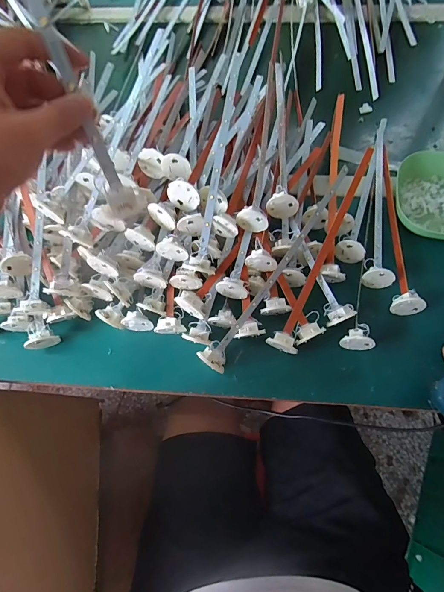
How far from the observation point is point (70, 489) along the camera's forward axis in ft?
1.581

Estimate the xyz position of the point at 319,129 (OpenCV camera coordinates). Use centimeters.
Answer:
(14.7, -24.5, 50.1)

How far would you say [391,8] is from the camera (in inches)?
26.87

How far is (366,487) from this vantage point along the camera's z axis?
436mm

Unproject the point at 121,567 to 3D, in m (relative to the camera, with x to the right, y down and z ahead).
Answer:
(-0.207, 0.562, 0.636)

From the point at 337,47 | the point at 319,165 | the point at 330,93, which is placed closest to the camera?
the point at 319,165

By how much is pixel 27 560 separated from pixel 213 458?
26.7cm

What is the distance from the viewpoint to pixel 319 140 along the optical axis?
501 mm

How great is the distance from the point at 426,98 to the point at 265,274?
485 millimetres

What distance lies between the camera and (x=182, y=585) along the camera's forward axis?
0.395 metres

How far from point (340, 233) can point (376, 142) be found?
20.7cm

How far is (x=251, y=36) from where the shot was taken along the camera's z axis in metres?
0.663

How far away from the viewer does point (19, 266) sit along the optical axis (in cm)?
42.1

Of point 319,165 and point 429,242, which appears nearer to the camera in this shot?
point 429,242

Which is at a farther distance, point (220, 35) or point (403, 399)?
point (220, 35)

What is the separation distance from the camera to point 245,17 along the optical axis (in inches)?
27.34

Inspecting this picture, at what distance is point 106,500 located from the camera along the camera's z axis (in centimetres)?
66.2

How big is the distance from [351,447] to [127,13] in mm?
969

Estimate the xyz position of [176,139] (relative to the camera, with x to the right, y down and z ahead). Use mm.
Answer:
(-63, -220, 490)

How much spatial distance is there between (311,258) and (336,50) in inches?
20.02

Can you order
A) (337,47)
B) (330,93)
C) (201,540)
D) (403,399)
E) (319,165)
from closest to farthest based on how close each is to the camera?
(403,399), (201,540), (319,165), (330,93), (337,47)

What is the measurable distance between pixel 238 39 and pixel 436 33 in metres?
0.395

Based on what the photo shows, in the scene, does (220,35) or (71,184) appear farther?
(220,35)
